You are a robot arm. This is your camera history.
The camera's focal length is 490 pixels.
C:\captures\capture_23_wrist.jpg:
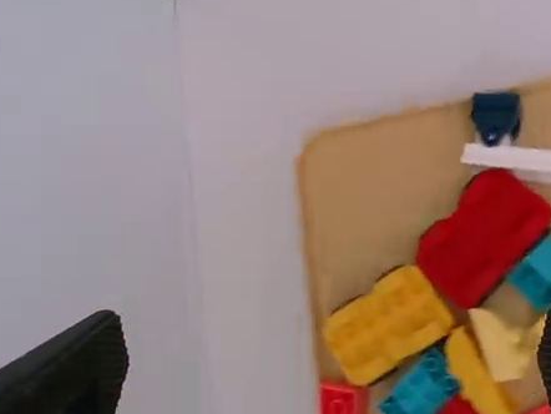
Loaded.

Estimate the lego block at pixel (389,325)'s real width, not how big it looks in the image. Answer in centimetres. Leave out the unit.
5.3

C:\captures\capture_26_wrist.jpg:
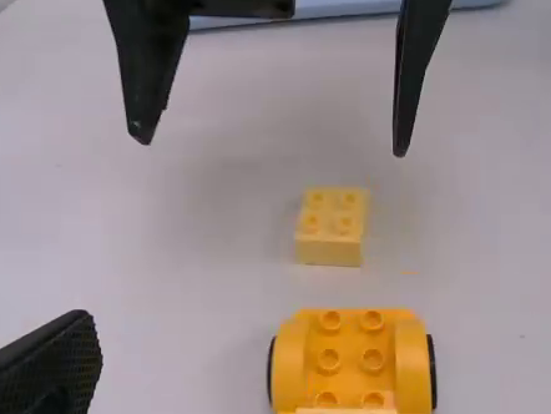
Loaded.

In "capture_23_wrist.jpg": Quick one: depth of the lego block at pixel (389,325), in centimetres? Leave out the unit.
35.8

